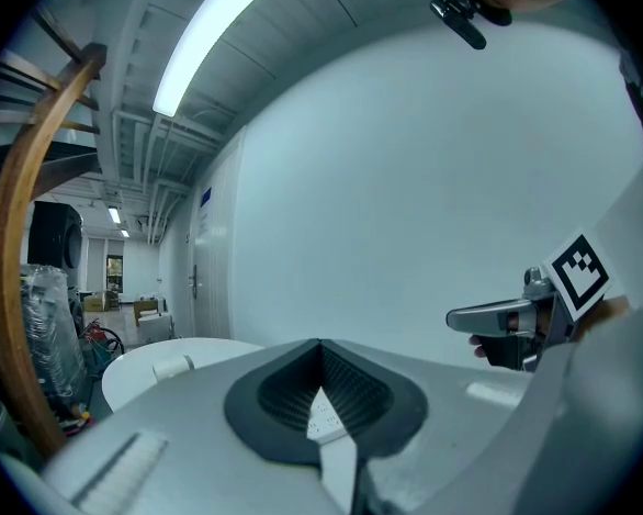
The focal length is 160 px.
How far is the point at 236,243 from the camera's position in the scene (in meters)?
0.850

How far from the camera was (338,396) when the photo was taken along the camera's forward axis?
0.077m

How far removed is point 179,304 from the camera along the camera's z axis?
182.5 cm

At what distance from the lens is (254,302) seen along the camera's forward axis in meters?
0.730

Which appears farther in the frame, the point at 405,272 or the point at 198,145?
the point at 198,145

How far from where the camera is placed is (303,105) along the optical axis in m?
0.622

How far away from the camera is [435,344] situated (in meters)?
0.330

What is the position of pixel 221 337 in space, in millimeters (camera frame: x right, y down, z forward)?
(-680, 548, 963)

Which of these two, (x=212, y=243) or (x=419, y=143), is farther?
(x=212, y=243)

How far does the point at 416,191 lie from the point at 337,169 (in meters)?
0.262

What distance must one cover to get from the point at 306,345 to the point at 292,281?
509mm

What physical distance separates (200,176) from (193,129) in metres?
0.664

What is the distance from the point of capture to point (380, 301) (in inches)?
16.44

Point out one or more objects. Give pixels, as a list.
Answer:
- power strip (318, 414)

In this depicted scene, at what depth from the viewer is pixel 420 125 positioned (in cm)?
35.5

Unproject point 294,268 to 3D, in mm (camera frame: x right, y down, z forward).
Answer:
(-97, 40, 592)

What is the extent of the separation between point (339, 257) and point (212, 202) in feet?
4.067

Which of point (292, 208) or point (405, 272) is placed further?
point (292, 208)
